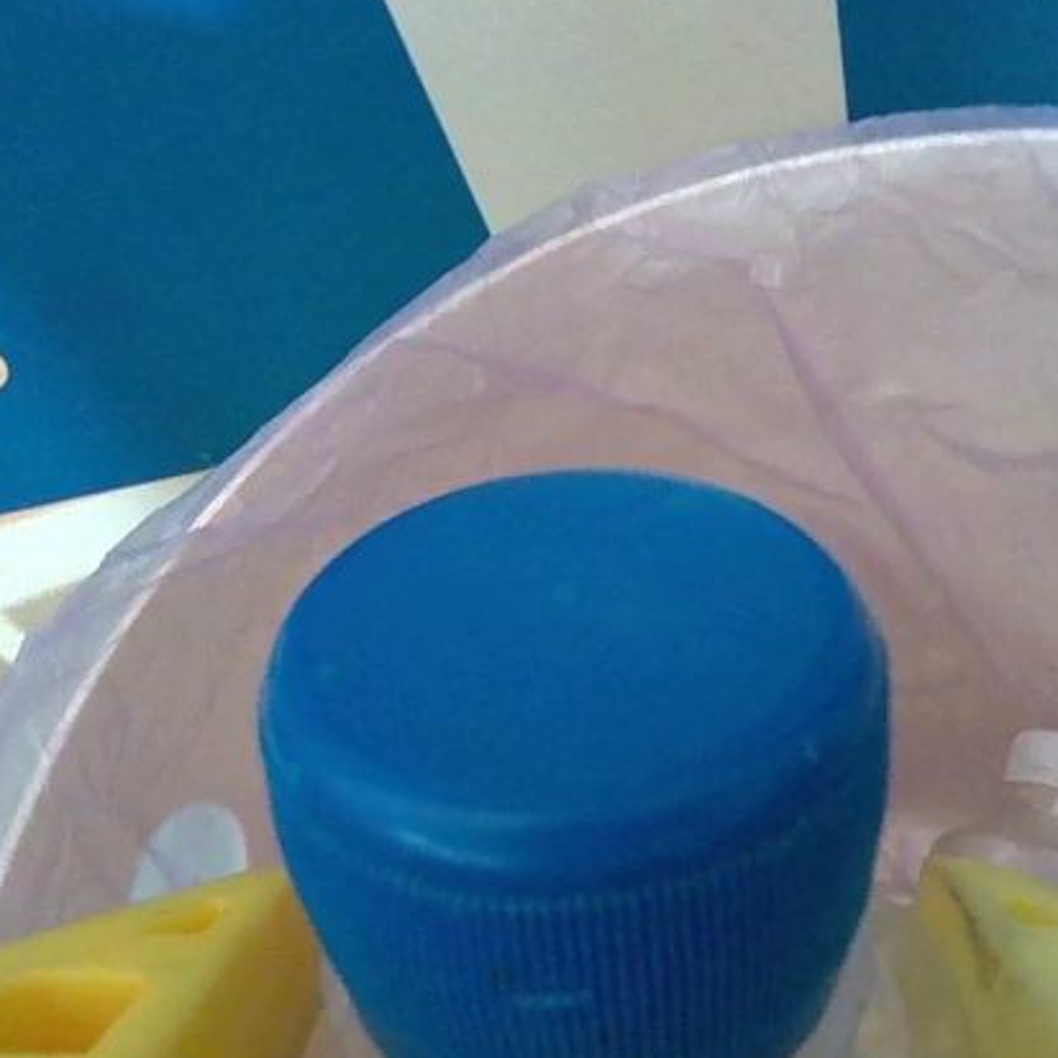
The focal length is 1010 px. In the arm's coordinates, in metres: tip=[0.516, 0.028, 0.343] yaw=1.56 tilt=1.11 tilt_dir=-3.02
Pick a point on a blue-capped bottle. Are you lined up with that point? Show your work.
Blue-capped bottle: pixel (575, 790)
Going straight down, the gripper lands at: (601, 918)
Offset right in the picture ≈ 0.008 m, after correcting for the viewing angle (in raw pixels, the point is left of the landing spot)
Offset up in the picture ≈ -0.004 m
Picture right, in the arm's axes = (cos(yaw), sin(yaw)) = (cos(1.56), sin(1.56)) = (0.011, 1.000)
Picture up, in the arm's axes = (-sin(yaw), cos(yaw)) = (-1.000, 0.011)
Move = offset right · picture right + offset up · picture up = 0.008 · (0.011, 1.000) + (-0.004) · (-1.000, 0.011) = (0.004, 0.008) m
Target = tip + move = (0.516, 0.028) + (0.004, 0.008) = (0.520, 0.036) m
Length of the move = √(0.004² + 0.008²) = 0.009 m
Lined up (within 0.02 m)? 0.009 < 0.02, so yes
